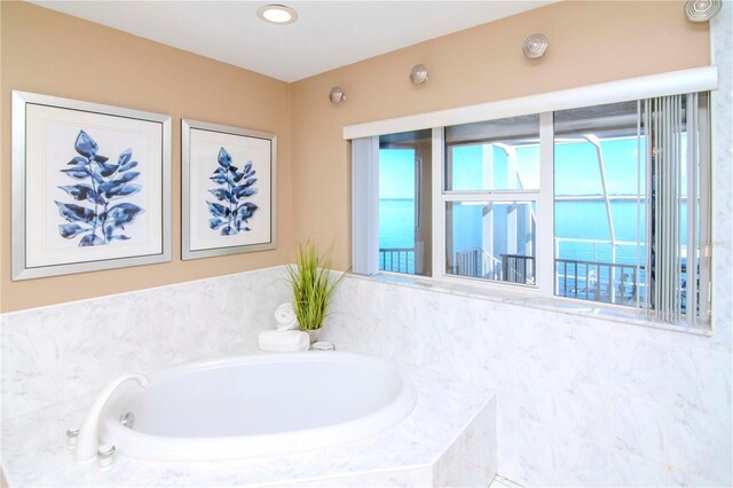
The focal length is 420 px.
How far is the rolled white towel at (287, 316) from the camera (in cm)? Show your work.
Endpoints: (286, 302), (286, 330)
True span ≈ 19.6 cm
Apparent span = 330 - 302 = 28 px
Depth = focal length × true span / apparent span = 420 × 19.6 / 28 = 294.0 cm
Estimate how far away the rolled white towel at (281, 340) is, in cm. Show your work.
Endpoints: (257, 341), (310, 341)
True span ≈ 36.1 cm
Apparent span = 310 - 257 = 53 px
Depth = focal length × true span / apparent span = 420 × 36.1 / 53 = 286.1 cm
